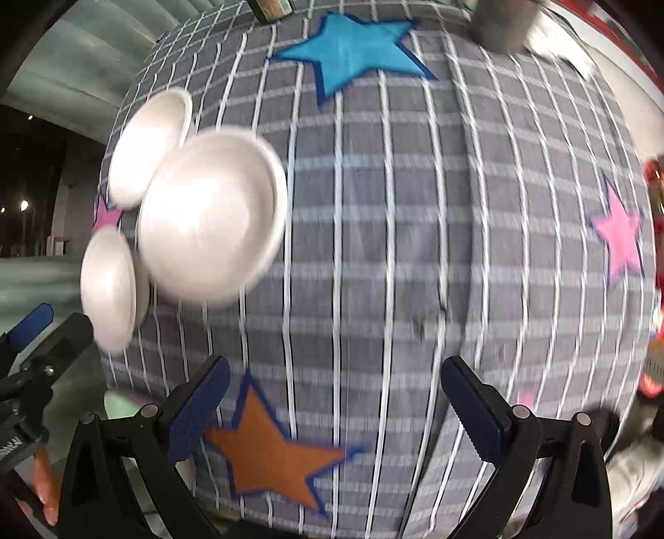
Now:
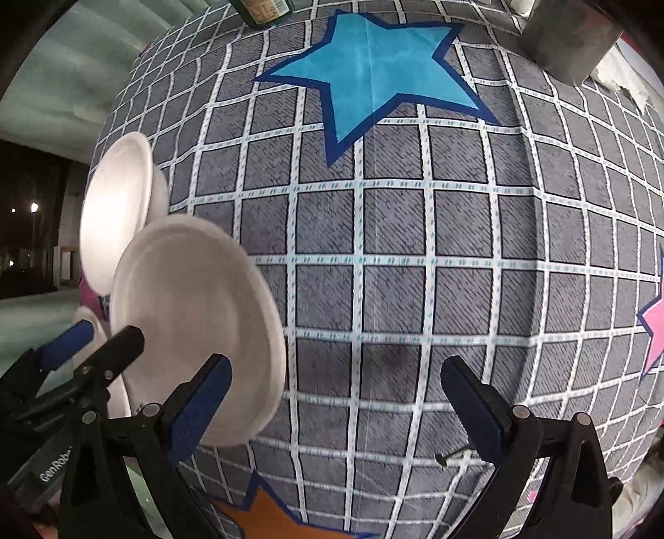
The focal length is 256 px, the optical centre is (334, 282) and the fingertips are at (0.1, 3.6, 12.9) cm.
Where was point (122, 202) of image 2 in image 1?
[160, 138]
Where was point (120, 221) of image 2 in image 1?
[157, 151]
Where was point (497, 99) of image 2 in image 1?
[439, 67]
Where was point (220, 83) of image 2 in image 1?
[239, 62]
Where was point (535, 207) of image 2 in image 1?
[464, 127]
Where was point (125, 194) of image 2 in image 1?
[163, 132]
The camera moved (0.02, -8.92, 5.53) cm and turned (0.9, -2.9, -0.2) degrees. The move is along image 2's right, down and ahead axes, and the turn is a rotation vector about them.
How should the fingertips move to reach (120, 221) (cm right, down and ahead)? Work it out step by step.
In image 1: (157, 151)
Lens distortion: too large to triangulate
Depth ~ 18.2 cm
Right of the camera ~ -21.2 cm
Down from the camera ~ -6.0 cm
Offset = (right, down, depth) - fingertips = (-21.2, -6.0, 18.2) - (0.1, 3.6, 12.9) = (-21.3, -9.6, 5.3) cm
Between the fingers? no
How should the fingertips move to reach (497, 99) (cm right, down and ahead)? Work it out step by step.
In image 1: (439, 67)
Lens distortion: too large to triangulate
Depth ~ 12.5 cm
Right of the camera ~ 12.2 cm
Down from the camera ~ -13.7 cm
Offset = (right, down, depth) - fingertips = (12.2, -13.7, 12.5) - (0.1, 3.6, 12.9) = (12.1, -17.3, -0.4) cm
Between the fingers? no
